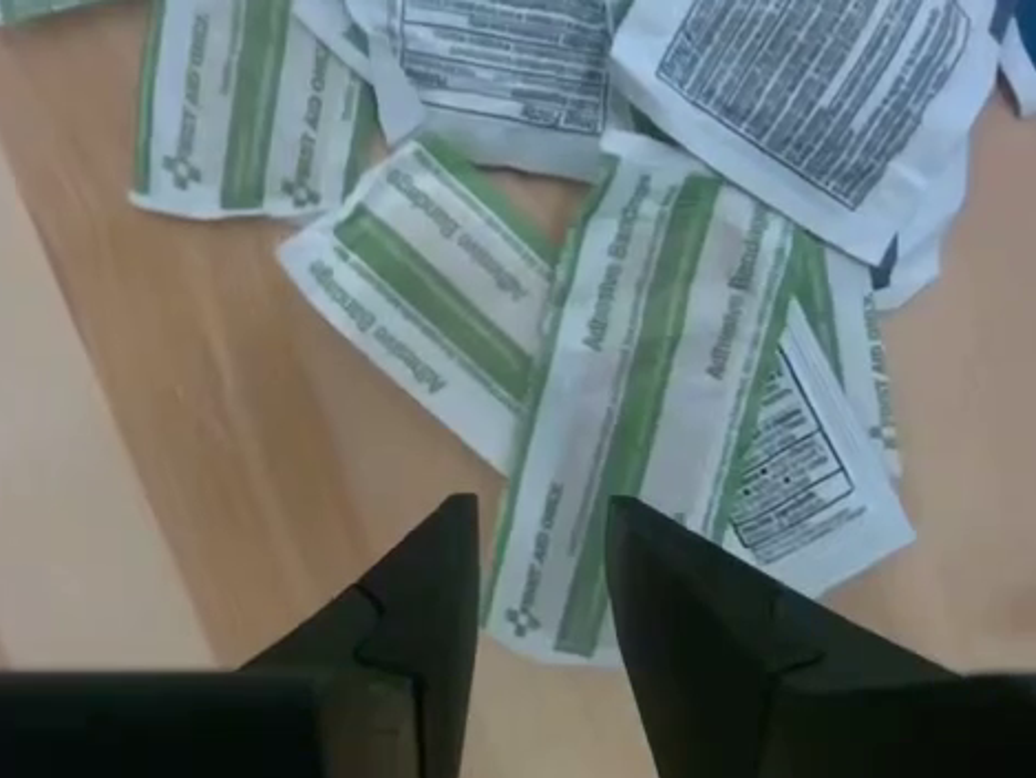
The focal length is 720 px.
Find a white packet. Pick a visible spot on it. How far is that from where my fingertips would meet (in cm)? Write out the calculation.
Where the fingertips would meet: at (545, 520), depth ≈ 10.9 cm
White packet: at (257, 124), depth ≈ 11.7 cm
Forward = object depth - fingertip depth = 11.7 - 10.9 = 0.8 cm
Right of the fingertips ≈ -4.6 cm
Down from the fingertips ≈ -6.3 cm
Straight-line distance = √(forward² + right² + down²) = √(0.8² + (-4.6)² + (-6.3)²) = 7.8 cm
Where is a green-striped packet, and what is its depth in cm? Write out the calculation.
Location: (418, 266)
Edges: (351, 194), (529, 372)
Span in pixels = √((529 - 351)² + (372 - 194)²) = 252 px
True span ≈ 4.1 cm
Distance from the camera = focal length · true span / span in pixels = 720 · 4.1 / 252 = 11.7 cm
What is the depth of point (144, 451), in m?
0.128
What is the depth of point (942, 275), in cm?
12.1
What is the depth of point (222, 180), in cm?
11.9
